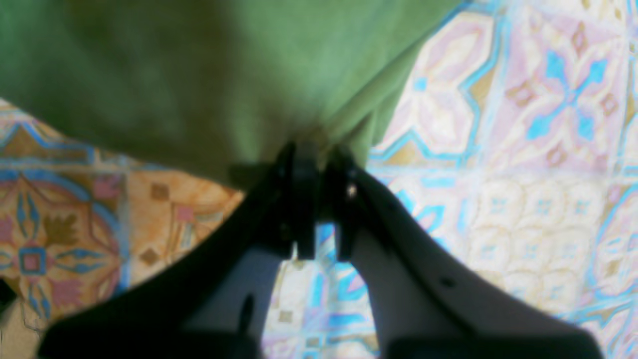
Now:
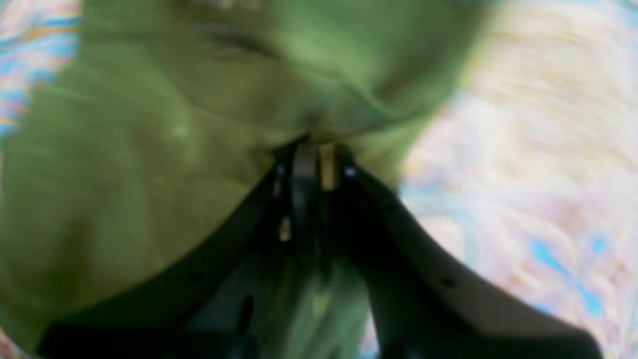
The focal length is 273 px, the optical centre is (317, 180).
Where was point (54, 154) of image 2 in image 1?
out of view
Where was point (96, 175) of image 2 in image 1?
out of view
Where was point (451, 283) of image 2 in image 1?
on the gripper
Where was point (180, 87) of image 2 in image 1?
out of view
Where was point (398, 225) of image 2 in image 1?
on the gripper
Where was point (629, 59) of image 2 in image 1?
out of view
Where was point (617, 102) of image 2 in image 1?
out of view
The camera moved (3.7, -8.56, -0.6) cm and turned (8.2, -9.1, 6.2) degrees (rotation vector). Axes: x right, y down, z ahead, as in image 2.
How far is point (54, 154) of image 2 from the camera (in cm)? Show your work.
Same point in image 1: out of view, so can't triangulate
Depth: about 12.0 cm
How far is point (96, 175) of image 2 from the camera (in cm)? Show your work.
Same point in image 1: out of view, so can't triangulate
Depth: about 12.1 cm
